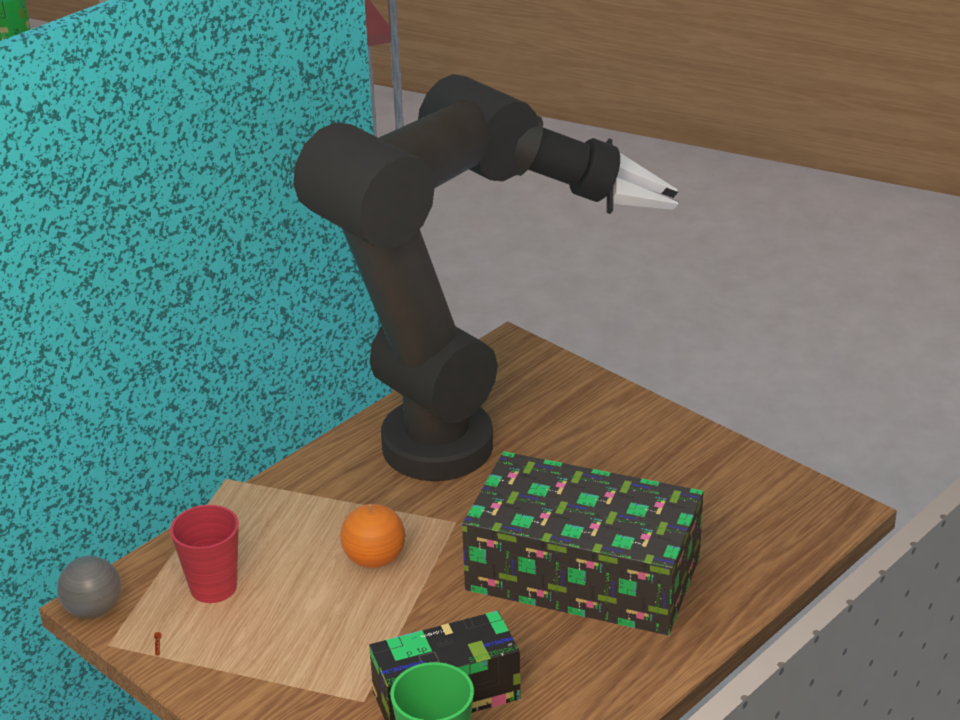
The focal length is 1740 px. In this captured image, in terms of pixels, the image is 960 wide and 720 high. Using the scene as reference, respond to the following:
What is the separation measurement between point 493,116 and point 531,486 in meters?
0.464

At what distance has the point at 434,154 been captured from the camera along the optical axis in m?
1.902

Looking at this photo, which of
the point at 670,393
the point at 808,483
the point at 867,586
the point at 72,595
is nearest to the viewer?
the point at 867,586

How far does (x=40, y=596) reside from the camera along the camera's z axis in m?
2.224

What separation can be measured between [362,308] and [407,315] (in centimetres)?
58.2

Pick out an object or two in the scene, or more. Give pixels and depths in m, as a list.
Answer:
- ball (89, 587): 1.816 m
- cup (208, 551): 1.818 m

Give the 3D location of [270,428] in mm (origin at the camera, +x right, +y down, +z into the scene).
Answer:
(-293, 96, 2431)

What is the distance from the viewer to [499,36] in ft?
13.840

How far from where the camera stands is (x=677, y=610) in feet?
6.010

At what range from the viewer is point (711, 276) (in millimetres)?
3650

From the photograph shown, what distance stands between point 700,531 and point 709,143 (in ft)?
7.728

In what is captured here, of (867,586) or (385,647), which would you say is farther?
(385,647)

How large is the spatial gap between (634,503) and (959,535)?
372mm

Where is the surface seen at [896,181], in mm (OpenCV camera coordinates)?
(946, -405, 3950)

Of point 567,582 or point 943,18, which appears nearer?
point 567,582

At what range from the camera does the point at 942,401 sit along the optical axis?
3262mm

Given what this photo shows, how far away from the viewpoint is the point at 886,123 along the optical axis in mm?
3886

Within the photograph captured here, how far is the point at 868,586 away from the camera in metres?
1.475
